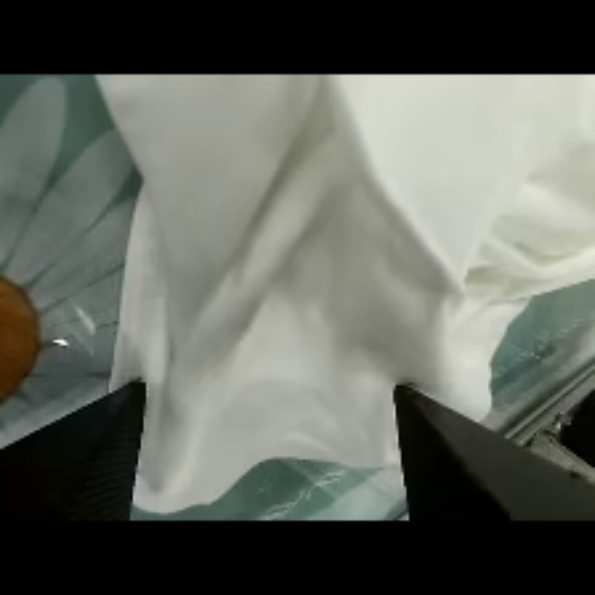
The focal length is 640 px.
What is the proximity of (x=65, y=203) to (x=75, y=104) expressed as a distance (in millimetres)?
21

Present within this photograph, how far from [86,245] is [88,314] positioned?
18 mm

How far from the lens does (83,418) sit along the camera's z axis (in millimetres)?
103

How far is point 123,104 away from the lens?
0.465ft

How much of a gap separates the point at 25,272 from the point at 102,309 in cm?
2.3

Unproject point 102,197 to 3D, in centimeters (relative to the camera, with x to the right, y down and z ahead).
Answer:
(-4.0, -2.5, 14.6)

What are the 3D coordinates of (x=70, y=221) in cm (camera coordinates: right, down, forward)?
(-4.6, -1.9, 14.2)

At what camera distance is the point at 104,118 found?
13.8 cm

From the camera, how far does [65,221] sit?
0.141 m

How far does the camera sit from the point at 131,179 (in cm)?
14.9

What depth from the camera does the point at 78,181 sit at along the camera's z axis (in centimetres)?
14.0

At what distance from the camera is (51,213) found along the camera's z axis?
139 mm

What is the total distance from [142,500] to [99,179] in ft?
0.338

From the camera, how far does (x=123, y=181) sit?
5.82 inches

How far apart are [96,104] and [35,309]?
0.156ft

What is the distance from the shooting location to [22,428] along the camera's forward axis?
0.154 m

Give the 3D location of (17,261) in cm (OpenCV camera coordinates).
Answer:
(-5.6, -1.0, 13.7)
